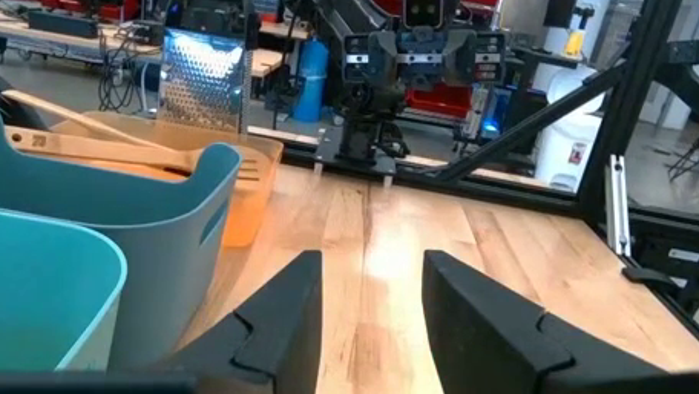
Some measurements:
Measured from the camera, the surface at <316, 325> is 9.4 centimetres away.
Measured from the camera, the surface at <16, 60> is 409.4 centimetres away.
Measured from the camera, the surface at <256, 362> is 6.2 centimetres away.
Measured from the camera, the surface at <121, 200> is 43.5 centimetres away.
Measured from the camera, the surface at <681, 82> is 78.1 centimetres away.
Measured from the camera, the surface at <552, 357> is 6.2 centimetres away.
